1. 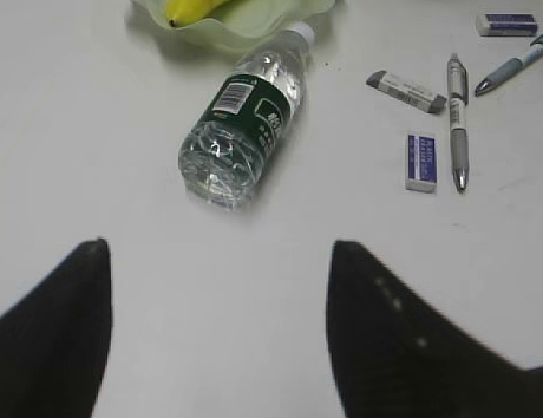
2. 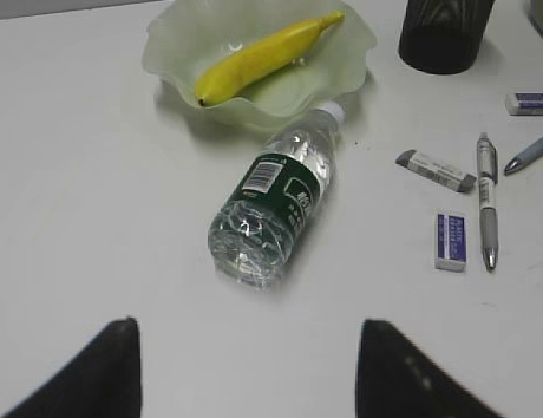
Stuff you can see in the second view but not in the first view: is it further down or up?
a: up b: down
a
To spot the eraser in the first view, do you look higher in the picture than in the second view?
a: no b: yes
b
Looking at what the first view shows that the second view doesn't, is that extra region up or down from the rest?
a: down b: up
a
